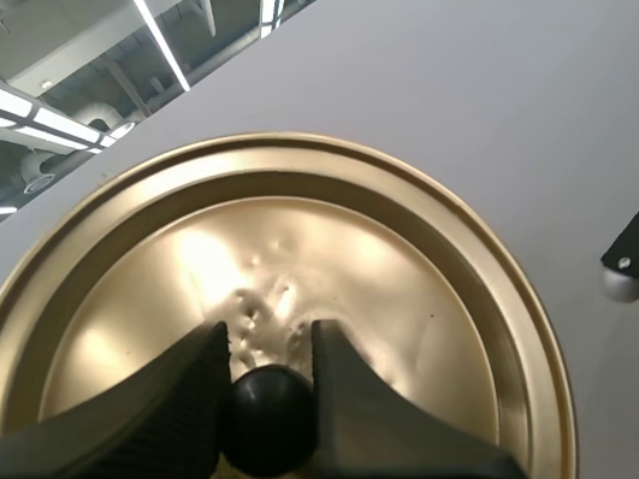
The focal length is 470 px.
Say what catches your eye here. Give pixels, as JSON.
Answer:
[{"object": "gold lid", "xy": [412, 294]}]

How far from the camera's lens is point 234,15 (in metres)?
3.932

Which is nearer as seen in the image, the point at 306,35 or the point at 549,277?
the point at 306,35

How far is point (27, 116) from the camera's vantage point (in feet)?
8.613

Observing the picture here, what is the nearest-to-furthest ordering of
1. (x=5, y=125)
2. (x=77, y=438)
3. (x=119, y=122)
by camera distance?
(x=77, y=438), (x=5, y=125), (x=119, y=122)

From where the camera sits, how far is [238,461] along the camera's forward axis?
0.113m

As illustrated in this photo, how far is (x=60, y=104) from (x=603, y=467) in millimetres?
4144

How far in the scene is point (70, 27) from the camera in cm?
284.9

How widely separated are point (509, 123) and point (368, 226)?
380 millimetres

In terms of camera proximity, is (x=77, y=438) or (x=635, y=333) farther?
(x=635, y=333)

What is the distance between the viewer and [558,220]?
19.67 inches

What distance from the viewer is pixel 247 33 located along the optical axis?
13.094ft

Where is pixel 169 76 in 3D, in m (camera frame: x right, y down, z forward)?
(-1.272, -1.381, 3.939)

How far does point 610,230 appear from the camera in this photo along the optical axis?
0.511 metres

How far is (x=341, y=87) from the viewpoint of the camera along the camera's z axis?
1.471 feet

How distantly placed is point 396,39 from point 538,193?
0.219 metres

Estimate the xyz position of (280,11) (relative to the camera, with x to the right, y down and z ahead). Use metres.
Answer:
(-0.309, -1.831, 3.714)

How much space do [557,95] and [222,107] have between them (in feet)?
1.135
